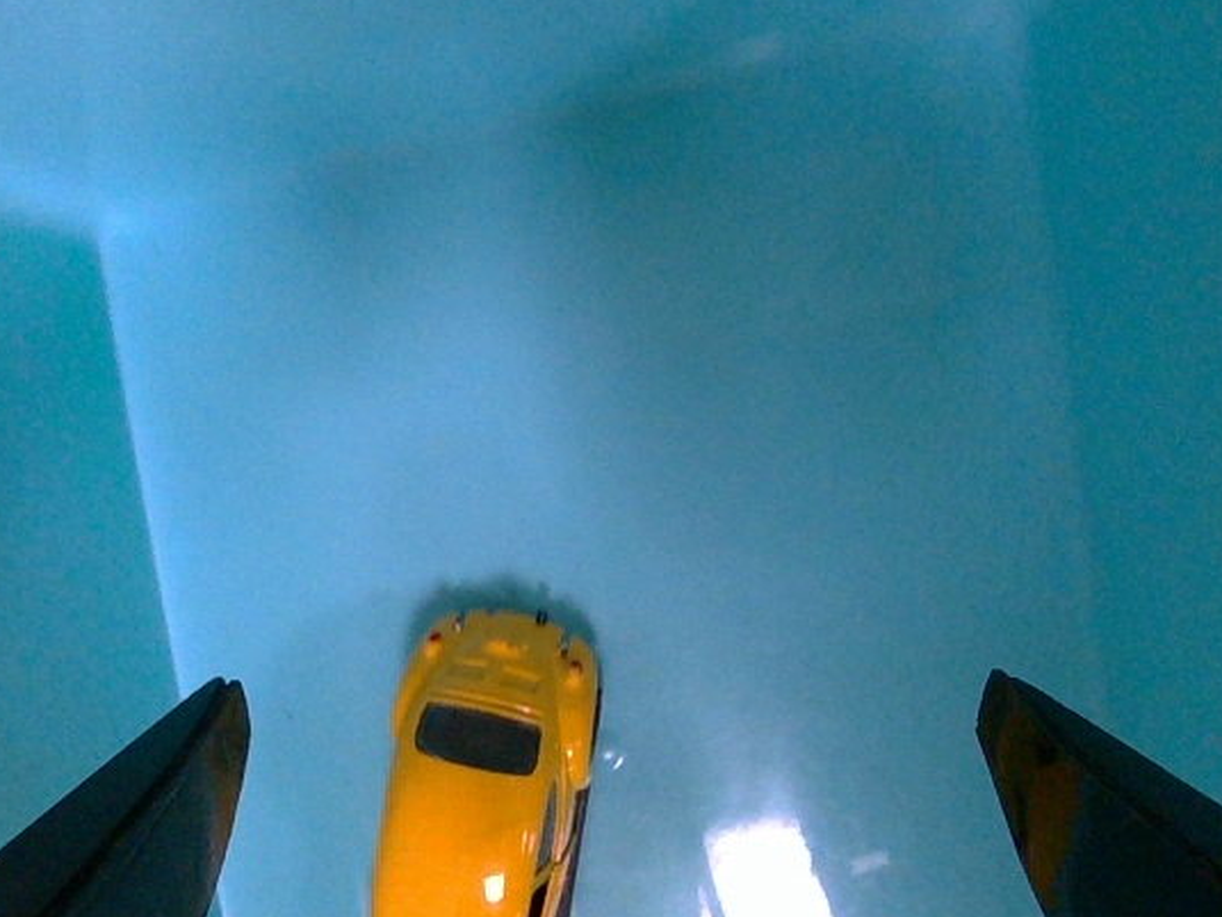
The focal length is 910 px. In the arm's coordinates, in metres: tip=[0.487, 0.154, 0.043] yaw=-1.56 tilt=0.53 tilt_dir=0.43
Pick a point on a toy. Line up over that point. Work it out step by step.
Toy: at (477, 820)
Spot straight below the gripper: (659, 567)
Error right in the image ≈ -0.034 m
Error up in the image ≈ -0.050 m
Image right, in the arm's axes = (cos(yaw), sin(yaw)) = (cos(-1.56), sin(-1.56)) = (0.011, -1.000)
Image up, in the arm's axes = (-sin(yaw), cos(yaw)) = (1.000, 0.011)
Move = error right × image right + error up × image up = -0.034 × (0.011, -1.000) + (-0.050) × (1.000, 0.011) = (-0.050, 0.033) m
Goal = tip + move = (0.487, 0.154) + (-0.050, 0.033) = (0.437, 0.187) m
Length of the move = √((-0.050)² + 0.033²) = 0.060 m
Lined up before the move (within 0.02 m)? 0.060 ≥ 0.02, so no
